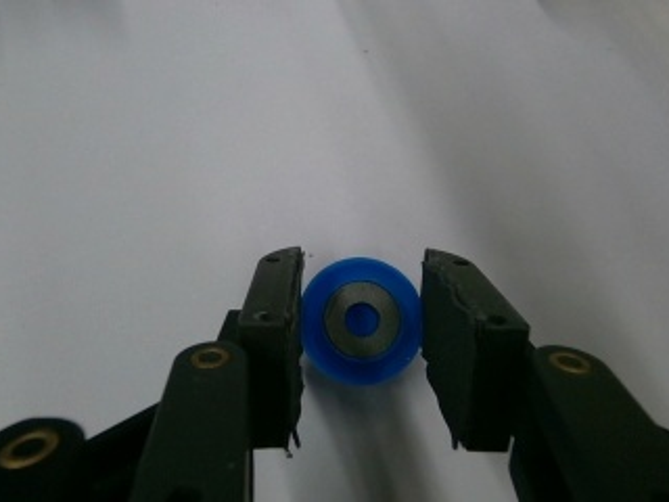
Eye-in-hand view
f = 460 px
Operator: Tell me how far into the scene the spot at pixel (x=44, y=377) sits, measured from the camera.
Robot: 4 inches
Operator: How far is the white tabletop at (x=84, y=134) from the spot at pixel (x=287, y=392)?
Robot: 4 inches
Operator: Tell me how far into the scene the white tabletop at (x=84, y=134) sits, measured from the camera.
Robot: 5 inches
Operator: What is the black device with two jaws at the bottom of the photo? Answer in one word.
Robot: Gripper
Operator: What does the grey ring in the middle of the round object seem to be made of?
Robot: It seems to be made of metal.
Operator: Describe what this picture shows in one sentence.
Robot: A black two-fingered gripper holds a round blue object with a grey ring in its centre, above a plain white surface.
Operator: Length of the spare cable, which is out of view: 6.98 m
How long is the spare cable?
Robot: 6.98 m
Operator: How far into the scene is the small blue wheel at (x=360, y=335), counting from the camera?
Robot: 3 inches
